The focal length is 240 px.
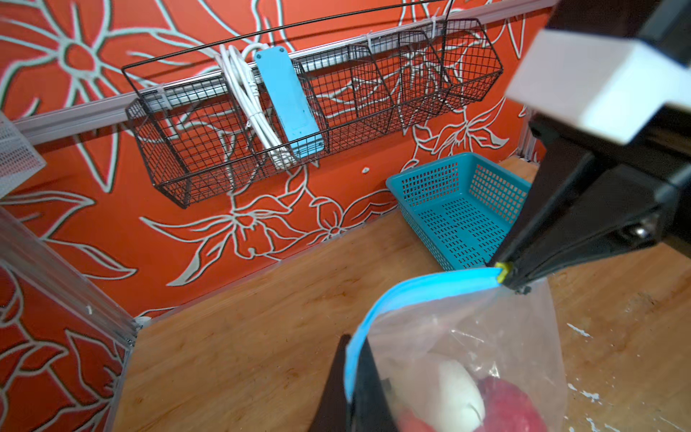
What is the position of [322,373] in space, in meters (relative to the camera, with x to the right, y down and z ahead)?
(-0.049, 0.259, 0.404)

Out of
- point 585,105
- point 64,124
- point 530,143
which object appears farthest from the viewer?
point 530,143

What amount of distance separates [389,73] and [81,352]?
78.6 cm

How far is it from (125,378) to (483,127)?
1.01m

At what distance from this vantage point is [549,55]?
75mm

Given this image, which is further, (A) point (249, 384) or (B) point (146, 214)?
(B) point (146, 214)

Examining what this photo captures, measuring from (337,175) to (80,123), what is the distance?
436 mm

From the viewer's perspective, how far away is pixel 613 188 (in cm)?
11.0

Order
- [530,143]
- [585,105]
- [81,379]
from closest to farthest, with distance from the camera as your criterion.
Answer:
[585,105]
[81,379]
[530,143]

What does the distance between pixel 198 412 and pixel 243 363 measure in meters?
0.09

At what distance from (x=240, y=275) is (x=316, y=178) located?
303 millimetres

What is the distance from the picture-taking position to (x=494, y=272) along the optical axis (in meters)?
0.15

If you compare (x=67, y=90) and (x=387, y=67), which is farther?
(x=387, y=67)

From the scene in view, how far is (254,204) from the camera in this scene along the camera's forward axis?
0.54 m

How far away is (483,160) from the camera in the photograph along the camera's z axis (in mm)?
615

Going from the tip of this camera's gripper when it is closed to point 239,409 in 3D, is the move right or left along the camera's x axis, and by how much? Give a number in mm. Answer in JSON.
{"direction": "left", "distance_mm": 177}

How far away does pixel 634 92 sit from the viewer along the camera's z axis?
0.200 ft

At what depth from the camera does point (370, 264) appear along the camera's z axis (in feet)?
1.84

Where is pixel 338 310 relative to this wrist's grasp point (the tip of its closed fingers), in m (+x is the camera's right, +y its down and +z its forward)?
(-0.025, 0.142, 0.393)

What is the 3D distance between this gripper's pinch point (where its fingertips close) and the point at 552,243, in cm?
11.7

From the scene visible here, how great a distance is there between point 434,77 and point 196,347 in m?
0.74

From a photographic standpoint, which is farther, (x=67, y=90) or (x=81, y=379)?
(x=81, y=379)

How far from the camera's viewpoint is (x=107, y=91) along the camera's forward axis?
35.8cm

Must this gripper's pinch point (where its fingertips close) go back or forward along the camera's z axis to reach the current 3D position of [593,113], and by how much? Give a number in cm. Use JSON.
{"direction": "back", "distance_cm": 2.8}

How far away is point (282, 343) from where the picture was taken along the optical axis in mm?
453

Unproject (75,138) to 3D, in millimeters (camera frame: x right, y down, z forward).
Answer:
(-425, -99, 371)

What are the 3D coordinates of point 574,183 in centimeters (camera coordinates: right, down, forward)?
(11.8, -1.2, 12.8)
